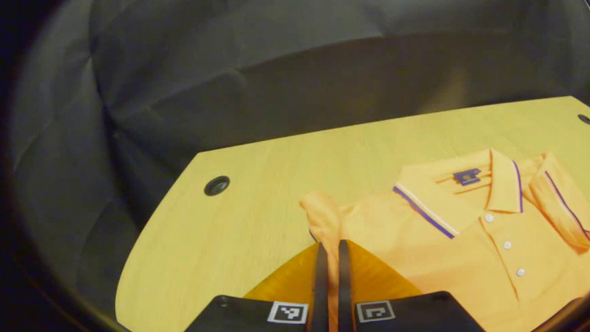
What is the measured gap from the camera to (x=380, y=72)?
0.346 m

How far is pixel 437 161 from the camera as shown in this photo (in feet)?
0.787

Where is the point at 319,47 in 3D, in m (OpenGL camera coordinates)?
(0.037, 0.248, -0.343)

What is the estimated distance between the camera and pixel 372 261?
11.1 cm

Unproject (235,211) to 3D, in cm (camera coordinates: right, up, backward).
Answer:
(-8.8, -7.6, -30.3)

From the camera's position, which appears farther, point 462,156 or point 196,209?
point 196,209

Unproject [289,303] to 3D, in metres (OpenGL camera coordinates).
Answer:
(-0.005, -0.067, -0.076)

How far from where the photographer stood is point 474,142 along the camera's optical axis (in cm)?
25.2

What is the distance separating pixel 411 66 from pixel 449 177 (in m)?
0.256

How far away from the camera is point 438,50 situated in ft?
0.928

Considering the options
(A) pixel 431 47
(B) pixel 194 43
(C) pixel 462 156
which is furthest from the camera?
(B) pixel 194 43

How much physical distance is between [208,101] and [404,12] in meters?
0.476

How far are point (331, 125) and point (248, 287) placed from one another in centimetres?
37.5

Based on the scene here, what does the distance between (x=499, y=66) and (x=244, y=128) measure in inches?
24.30

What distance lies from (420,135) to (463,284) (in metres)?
0.274

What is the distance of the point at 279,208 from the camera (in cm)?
28.3

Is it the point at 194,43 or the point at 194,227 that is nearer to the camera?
the point at 194,227

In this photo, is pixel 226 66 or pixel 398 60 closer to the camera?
pixel 398 60

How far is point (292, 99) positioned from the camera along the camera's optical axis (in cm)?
42.8

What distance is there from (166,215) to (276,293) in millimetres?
344

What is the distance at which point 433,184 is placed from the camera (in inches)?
8.62

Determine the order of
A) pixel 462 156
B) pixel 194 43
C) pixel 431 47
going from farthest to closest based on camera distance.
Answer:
pixel 194 43
pixel 431 47
pixel 462 156

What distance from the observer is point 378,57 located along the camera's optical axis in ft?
1.075
